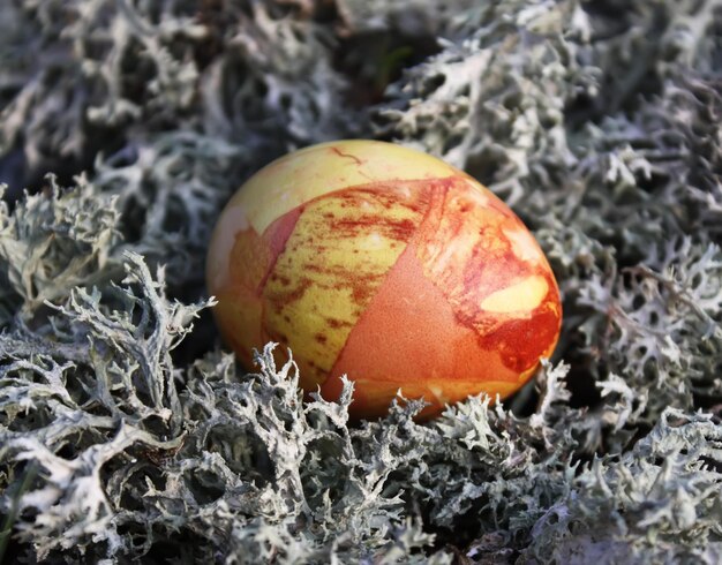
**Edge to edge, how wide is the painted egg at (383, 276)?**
4.1 centimeters.

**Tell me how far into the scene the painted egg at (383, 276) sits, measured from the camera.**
19.1 centimeters.

